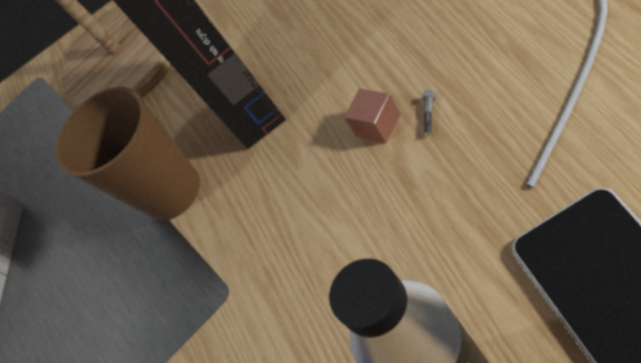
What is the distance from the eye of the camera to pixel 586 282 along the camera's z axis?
406mm

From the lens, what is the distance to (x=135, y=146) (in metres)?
0.50

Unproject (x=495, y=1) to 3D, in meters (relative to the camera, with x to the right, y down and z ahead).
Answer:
(0.135, -0.138, 0.549)

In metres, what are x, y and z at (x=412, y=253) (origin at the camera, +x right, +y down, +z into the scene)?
(0.061, 0.048, 0.470)

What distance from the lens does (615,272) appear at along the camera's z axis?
1.319 feet

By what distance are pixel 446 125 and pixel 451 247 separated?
9.7 centimetres

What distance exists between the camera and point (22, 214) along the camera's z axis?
2.129 ft

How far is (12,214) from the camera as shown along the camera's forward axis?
63.9cm

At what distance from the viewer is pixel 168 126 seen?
629 millimetres

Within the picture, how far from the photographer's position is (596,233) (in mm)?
418

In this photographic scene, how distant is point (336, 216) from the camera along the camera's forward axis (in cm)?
50.9

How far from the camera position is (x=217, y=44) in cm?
49.8

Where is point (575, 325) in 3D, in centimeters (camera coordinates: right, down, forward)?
(14.4, 8.1, 39.6)
